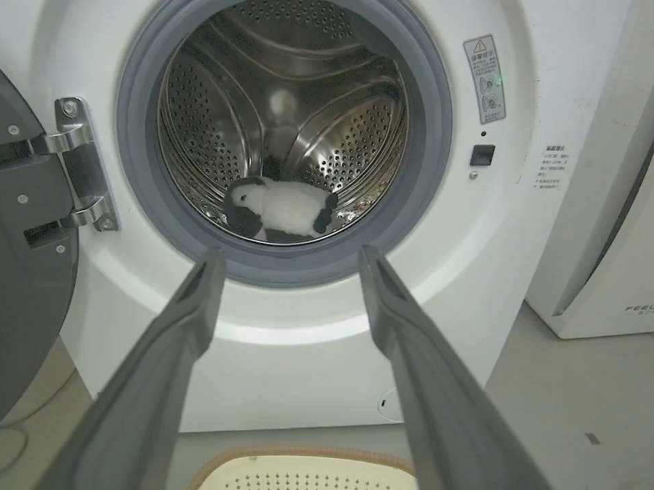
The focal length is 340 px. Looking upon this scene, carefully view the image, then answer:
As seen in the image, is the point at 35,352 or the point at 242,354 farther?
the point at 242,354

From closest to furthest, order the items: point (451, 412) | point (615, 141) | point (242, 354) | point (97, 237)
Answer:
point (451, 412) → point (97, 237) → point (242, 354) → point (615, 141)

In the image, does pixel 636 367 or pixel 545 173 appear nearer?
pixel 545 173

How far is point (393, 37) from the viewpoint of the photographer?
295 mm

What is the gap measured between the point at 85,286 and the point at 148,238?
97 mm

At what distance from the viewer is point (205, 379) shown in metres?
0.473

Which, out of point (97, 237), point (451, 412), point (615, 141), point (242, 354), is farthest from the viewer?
point (615, 141)

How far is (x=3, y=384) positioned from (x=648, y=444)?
3.100 ft

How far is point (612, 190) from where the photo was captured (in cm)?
63.0

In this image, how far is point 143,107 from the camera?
30.2 cm

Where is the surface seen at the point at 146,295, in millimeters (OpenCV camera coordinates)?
(-225, 64, 399)

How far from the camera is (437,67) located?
1.024ft

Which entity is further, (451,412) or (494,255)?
(494,255)

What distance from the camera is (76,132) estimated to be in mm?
289

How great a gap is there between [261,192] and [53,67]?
342 mm

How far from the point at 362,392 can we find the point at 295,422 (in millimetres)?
130

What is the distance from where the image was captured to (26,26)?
23.9cm

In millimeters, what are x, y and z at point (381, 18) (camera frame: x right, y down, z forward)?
(47, -197, 286)

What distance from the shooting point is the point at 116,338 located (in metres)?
0.417

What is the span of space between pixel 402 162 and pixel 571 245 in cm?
55.2

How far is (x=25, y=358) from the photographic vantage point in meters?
0.301

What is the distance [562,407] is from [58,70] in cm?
91.0

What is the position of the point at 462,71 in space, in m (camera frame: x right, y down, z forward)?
(0.128, -0.164, 0.319)
